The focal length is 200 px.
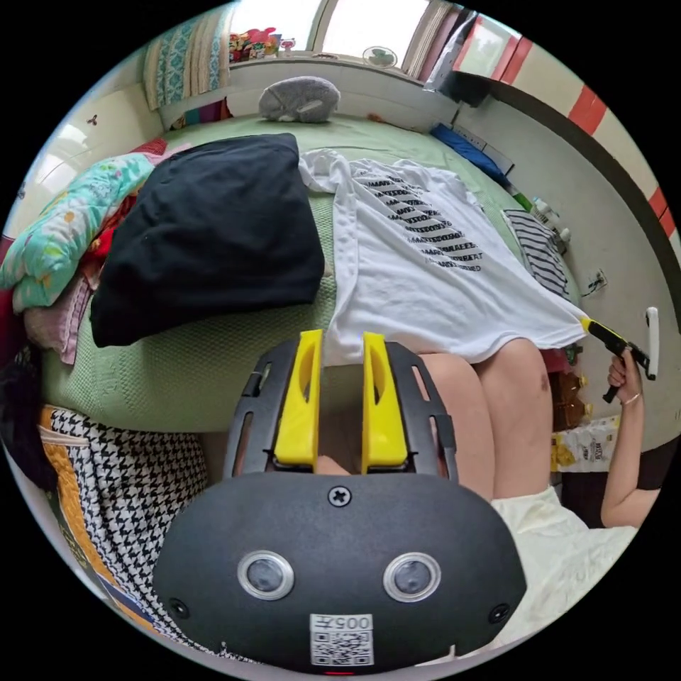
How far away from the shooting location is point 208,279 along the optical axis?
0.196 m

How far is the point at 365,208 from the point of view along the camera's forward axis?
1.205 ft

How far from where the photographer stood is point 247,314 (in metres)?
0.282

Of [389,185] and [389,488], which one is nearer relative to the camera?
[389,488]

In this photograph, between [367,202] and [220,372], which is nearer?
[220,372]

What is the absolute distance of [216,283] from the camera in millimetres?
201

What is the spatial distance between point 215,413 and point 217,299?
7.66 inches

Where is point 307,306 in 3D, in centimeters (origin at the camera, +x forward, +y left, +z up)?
(31.5, 5.9, 6.4)

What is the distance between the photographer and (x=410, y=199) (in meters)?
0.384

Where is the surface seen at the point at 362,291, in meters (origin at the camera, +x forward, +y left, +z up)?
(0.313, -0.030, 0.087)

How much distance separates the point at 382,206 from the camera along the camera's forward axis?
1.227ft

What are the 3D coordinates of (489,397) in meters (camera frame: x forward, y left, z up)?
(0.296, -0.260, -0.092)

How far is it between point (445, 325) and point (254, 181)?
0.397 meters

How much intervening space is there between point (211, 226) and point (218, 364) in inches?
7.61

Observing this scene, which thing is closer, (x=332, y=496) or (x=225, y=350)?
(x=332, y=496)

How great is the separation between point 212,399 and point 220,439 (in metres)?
0.562

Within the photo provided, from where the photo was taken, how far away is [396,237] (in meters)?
0.351

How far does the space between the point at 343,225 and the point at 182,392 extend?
16.47 inches

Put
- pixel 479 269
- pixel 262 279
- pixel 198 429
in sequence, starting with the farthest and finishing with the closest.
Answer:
pixel 479 269 → pixel 198 429 → pixel 262 279

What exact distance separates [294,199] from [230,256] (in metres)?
0.148

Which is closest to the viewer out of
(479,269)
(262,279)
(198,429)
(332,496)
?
(332,496)

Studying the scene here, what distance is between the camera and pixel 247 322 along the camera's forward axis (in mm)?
282

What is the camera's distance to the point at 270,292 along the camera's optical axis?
0.776 feet
